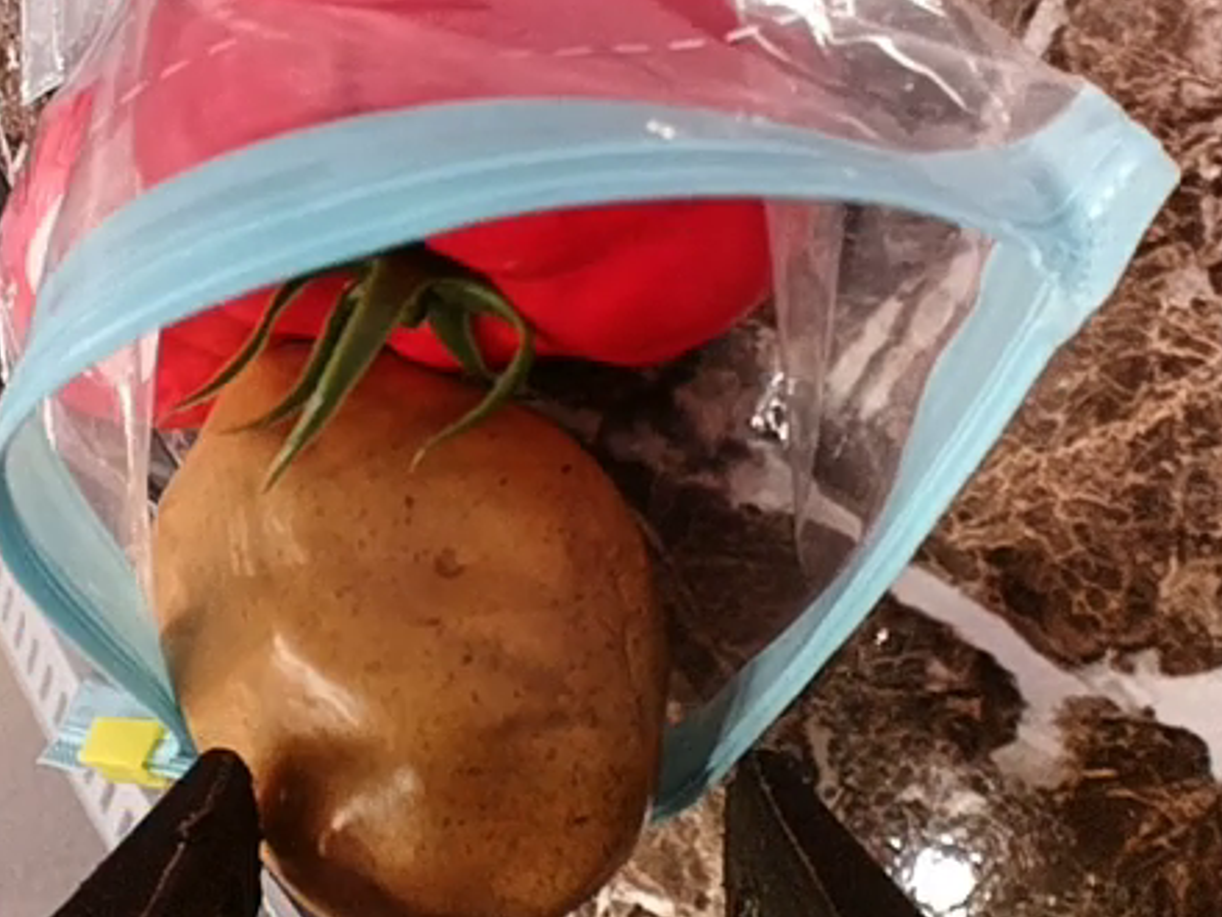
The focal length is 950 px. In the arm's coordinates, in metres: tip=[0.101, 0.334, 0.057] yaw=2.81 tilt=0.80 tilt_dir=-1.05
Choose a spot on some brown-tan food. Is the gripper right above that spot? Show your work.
Brown-tan food: pixel (423, 651)
Spot straight below the gripper: (491, 802)
Offset right in the image ≈ -0.005 m
Offset up in the image ≈ 0.018 m
Image right, in the arm's axes = (cos(yaw), sin(yaw)) = (cos(2.81), sin(2.81)) = (-0.946, 0.326)
Image up, in the arm's axes = (-sin(yaw), cos(yaw)) = (-0.326, -0.946)
Move = offset right * image right + offset up * image up = -0.005 * (-0.946, 0.326) + 0.018 * (-0.326, -0.946) = (-0.001, -0.019) m
Goal = tip + move = (0.101, 0.334) + (-0.001, -0.019) = (0.100, 0.315) m
Distance to move = sqrt((-0.001)^2 + (-0.019)^2) = 0.019 m
Lined up (within 0.02 m)? 0.019 < 0.02, so yes
